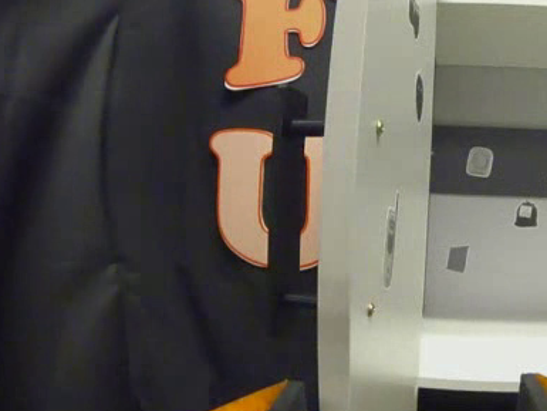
Any idea how far the point at column 135, row 245 is from the point at column 449, row 275, in cm? Leave out the unit.
70.3

Range to the point at column 449, row 275, in cm? Leave out the unit.
69.7

How far into the scene is the point at column 84, row 326, counting from the camera, in cm? Leave out the unit.
93.1

The point at column 486, row 148 to the point at column 84, row 326, how far, in cm? Leave out the unit.
91.6

What's the camera depth reading for the point at column 486, row 148, in cm? Leave out the unit.
65.9

Distance, the point at column 209, row 253 to the point at column 100, row 383, in cm? Leave out the unit.
44.9

What's the z-distance of the point at column 218, row 400 from the camera, in cm? Leave out the unit.
107.8

Give the depth of the point at column 209, row 253 relative to the camera. I need it in cm. Leave out the unit.
104.7

